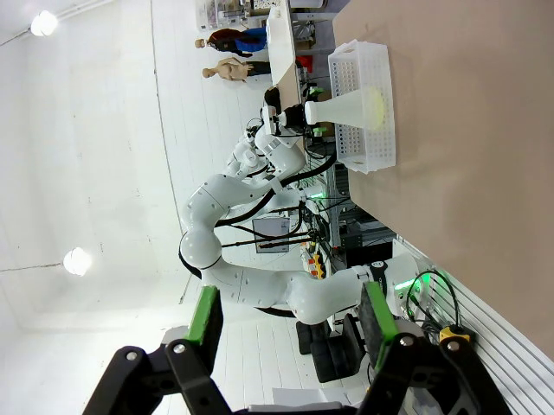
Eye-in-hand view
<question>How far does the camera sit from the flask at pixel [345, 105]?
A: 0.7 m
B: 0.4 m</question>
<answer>A</answer>
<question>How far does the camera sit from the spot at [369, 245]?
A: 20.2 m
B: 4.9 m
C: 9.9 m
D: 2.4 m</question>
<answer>D</answer>
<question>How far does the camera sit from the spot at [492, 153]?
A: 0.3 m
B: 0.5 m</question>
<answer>A</answer>
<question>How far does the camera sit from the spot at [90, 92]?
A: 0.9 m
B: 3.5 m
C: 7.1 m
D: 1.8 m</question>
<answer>B</answer>
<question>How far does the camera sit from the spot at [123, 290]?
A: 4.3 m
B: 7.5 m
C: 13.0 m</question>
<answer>A</answer>
